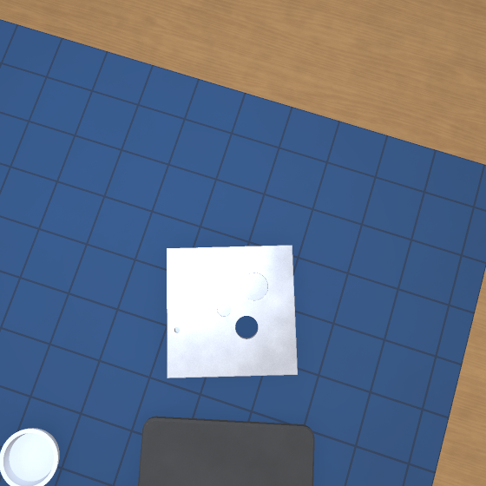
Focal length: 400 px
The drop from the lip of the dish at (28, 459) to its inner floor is 0.6 centimeters.
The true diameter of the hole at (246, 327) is 2.1 centimeters.
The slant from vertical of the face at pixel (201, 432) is 90°.
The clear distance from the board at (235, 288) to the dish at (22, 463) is 11.2 centimeters.
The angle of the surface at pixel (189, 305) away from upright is 90°.
